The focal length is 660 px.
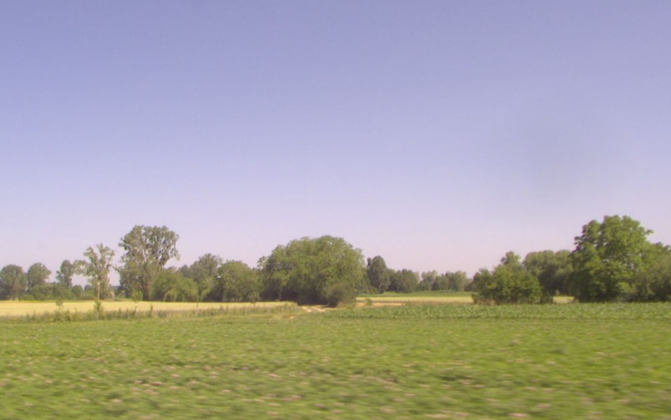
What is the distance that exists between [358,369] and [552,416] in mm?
7549

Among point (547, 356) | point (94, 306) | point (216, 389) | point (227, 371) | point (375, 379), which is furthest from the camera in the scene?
point (94, 306)

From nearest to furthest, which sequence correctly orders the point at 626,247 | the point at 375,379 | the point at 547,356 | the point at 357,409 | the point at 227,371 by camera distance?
the point at 357,409, the point at 375,379, the point at 227,371, the point at 547,356, the point at 626,247

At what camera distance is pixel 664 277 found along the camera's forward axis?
7800 centimetres

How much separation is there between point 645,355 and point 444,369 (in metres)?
7.60

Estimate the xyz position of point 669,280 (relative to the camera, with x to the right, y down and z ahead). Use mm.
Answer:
(36664, 7801, 78034)

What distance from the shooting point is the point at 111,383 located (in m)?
12.3

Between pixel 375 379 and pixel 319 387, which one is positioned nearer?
pixel 319 387

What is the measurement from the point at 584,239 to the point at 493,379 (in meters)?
72.1

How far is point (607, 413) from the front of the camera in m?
10.2

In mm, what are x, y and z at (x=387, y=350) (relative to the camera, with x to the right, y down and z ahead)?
(1635, 4347, 21290)

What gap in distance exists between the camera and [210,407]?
8.74 m

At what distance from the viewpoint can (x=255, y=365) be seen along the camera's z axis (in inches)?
704

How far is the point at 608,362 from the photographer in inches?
733

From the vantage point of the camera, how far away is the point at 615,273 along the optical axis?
3101 inches

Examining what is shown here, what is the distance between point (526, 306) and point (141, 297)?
42.5 meters

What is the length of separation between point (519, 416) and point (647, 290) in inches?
3044

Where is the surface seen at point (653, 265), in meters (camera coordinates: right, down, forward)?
(35.63, 6.41, 79.79)

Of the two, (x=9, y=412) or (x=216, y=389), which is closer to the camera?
(x=9, y=412)

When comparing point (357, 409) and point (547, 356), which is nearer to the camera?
point (357, 409)

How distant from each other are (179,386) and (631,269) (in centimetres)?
7895

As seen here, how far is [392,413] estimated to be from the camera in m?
9.34

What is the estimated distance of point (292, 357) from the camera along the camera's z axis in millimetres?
19126
